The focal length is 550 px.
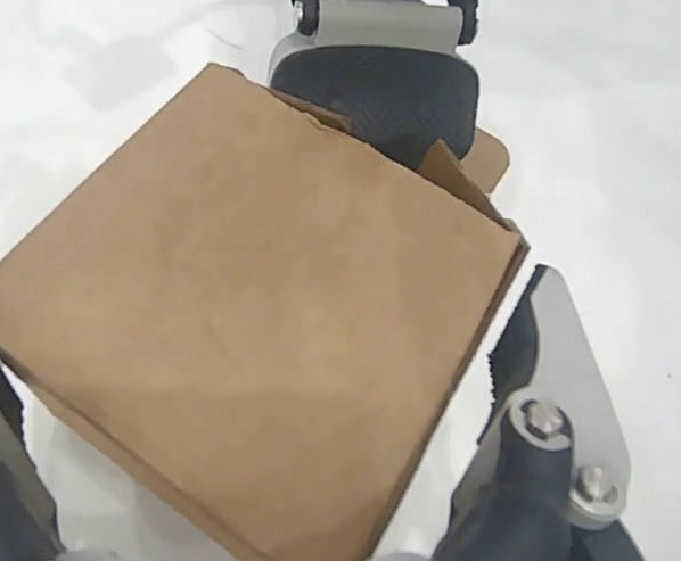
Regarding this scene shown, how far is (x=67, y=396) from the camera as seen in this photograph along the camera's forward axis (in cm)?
8.6

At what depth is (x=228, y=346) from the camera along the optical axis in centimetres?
9.3

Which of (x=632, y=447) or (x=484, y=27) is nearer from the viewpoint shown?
(x=632, y=447)

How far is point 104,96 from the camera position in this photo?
21.0cm

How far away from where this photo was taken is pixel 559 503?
0.080 m

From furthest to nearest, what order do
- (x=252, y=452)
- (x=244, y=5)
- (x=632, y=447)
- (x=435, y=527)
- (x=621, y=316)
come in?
(x=244, y=5), (x=621, y=316), (x=632, y=447), (x=435, y=527), (x=252, y=452)

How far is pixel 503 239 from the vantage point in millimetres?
119

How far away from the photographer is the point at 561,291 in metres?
0.118

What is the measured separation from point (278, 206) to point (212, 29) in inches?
6.79

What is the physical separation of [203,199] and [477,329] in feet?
0.193

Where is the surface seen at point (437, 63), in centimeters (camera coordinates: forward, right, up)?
(14.9, 2.6, 5.9)

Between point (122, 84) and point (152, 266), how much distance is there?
15.3 centimetres

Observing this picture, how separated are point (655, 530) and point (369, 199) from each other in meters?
0.149

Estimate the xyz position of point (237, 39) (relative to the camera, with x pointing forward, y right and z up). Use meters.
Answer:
(0.239, -0.046, 0.111)

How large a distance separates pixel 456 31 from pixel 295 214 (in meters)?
0.076

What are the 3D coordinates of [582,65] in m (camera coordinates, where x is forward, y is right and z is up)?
(0.280, 0.119, 0.106)

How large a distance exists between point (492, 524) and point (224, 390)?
0.043 metres

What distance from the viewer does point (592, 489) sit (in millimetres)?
86

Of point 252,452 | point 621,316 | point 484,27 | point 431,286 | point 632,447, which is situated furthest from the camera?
point 484,27

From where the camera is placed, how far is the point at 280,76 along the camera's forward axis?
14.4 centimetres

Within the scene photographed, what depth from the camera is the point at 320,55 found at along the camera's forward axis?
142 mm

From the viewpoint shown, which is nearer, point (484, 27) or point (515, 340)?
point (515, 340)

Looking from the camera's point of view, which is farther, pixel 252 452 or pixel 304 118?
pixel 304 118
